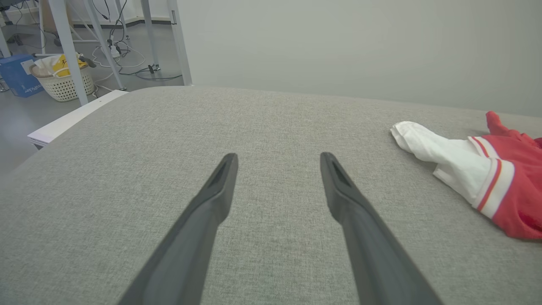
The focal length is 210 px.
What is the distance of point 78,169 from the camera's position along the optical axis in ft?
0.734

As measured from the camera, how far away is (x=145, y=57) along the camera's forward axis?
1.640m

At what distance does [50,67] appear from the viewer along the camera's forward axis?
1071 mm

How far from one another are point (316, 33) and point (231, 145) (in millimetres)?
440

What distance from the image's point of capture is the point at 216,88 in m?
0.407

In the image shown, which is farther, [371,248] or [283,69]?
[283,69]

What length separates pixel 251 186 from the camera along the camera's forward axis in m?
0.208

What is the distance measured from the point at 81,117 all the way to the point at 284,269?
807 mm

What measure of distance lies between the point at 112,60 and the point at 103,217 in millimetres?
1267

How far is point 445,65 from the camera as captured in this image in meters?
0.537

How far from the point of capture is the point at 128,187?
0.667 feet

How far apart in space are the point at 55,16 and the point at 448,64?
50.93 inches

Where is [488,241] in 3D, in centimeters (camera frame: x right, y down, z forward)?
(19.3, 8.5, 17.0)

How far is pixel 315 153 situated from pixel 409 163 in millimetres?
111

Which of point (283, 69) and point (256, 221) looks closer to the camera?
point (256, 221)

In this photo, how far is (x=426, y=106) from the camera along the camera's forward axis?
1.268ft

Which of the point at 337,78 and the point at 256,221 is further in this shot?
the point at 337,78

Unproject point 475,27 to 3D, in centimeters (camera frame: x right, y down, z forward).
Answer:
(49.9, -28.7, 47.0)

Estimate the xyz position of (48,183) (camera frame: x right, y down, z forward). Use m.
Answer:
(-0.236, 0.041, 0.208)

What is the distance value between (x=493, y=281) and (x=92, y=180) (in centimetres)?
37.4

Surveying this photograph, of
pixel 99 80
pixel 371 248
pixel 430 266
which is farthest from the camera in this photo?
pixel 99 80

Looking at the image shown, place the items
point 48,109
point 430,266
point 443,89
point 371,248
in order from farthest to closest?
point 48,109 → point 443,89 → point 430,266 → point 371,248

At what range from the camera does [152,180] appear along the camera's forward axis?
21.2 cm
